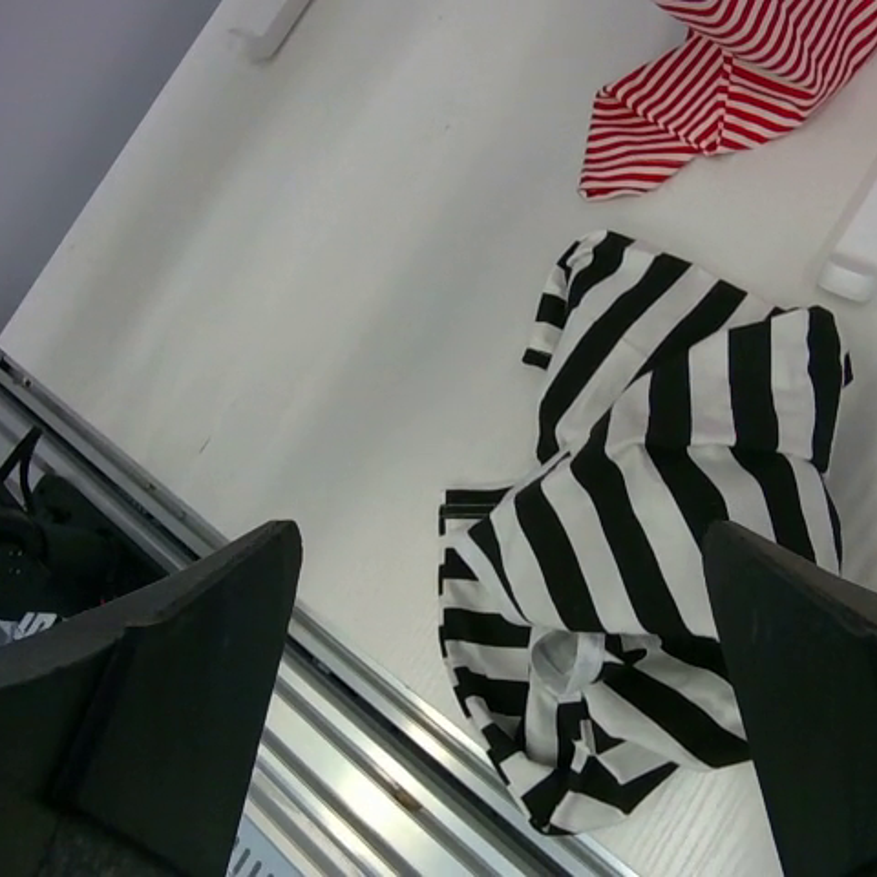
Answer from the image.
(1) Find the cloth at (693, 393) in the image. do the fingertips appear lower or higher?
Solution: Lower
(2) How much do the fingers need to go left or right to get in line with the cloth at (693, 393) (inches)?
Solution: Right: 3.5 in
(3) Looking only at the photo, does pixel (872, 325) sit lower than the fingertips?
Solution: No
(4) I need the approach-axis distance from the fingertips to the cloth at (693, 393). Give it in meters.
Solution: 0.154 m
